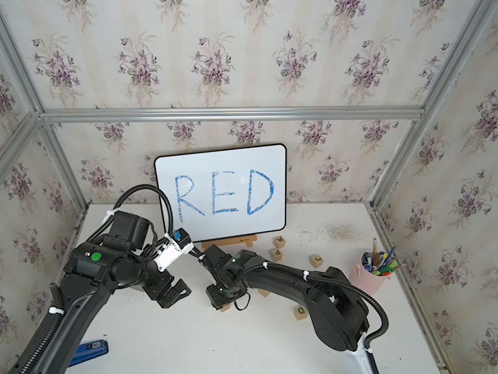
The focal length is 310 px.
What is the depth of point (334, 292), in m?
0.596
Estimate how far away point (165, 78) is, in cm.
91.1
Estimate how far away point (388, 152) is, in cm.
110.3
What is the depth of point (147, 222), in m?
0.581
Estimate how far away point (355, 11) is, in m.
0.796
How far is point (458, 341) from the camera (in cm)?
87.3
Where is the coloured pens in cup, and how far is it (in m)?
(378, 263), 0.928 m
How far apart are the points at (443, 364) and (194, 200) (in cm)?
86.0
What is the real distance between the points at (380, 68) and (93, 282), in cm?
96.3
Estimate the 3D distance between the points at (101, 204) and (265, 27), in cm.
85.0
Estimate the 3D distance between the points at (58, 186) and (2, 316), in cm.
47.3
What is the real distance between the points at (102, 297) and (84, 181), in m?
0.826
